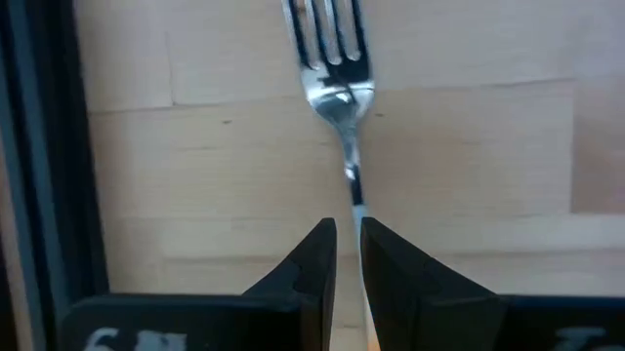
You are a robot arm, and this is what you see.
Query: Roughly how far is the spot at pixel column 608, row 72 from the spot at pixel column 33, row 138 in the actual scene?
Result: approximately 20.6 cm
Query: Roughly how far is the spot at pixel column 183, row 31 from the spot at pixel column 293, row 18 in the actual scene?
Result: approximately 4.4 cm
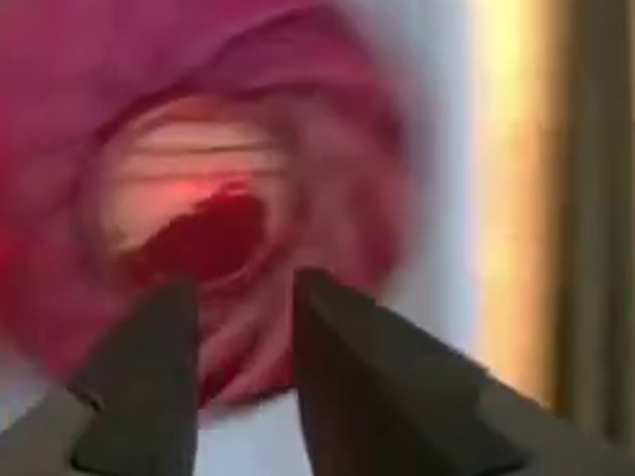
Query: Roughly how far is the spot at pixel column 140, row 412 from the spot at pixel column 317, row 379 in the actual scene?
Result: approximately 3.2 cm
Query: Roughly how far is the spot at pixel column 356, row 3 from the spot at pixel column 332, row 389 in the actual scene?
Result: approximately 16.5 cm
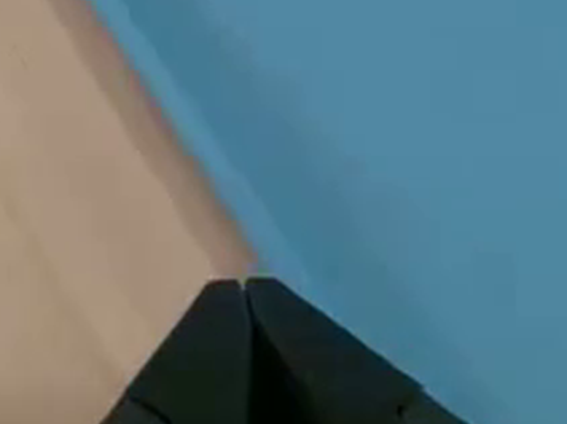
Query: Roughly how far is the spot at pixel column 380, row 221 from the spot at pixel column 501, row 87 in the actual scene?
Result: approximately 5.9 cm
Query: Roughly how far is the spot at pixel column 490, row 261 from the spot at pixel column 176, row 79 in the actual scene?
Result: approximately 11.7 cm
